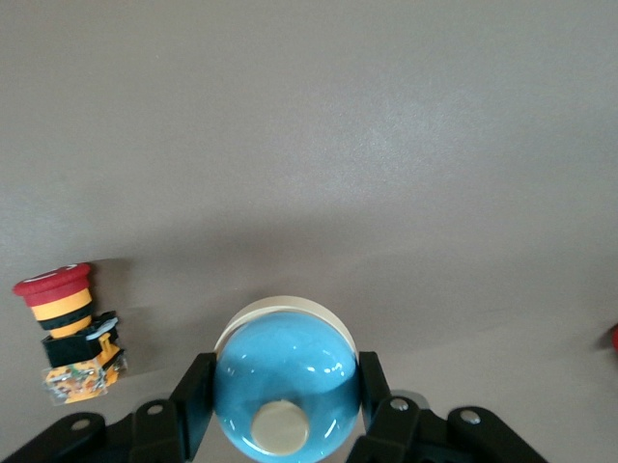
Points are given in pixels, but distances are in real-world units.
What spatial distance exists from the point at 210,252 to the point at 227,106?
90mm

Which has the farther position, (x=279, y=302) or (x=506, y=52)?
(x=506, y=52)

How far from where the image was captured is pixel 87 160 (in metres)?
0.229

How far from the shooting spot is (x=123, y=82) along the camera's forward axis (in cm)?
22.4

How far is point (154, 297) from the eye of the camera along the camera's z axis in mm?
238

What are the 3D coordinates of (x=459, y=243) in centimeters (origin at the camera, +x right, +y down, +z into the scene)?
(9.3, 0.7, 23.4)

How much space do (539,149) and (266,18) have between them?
0.182 m

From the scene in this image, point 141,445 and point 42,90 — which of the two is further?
point 42,90

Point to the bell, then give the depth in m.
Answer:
(285,390), 0.129 m

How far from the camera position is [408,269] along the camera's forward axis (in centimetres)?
23.6

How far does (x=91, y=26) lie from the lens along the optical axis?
0.220 meters

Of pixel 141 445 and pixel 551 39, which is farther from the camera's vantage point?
pixel 551 39

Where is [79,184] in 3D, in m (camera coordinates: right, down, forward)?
(-0.144, -0.030, 0.231)

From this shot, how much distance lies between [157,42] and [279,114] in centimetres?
8.4

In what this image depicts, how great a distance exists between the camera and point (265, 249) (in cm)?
23.5

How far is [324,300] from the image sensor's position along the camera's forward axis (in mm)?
238

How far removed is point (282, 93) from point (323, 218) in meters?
0.080

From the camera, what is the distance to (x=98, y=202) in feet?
0.761
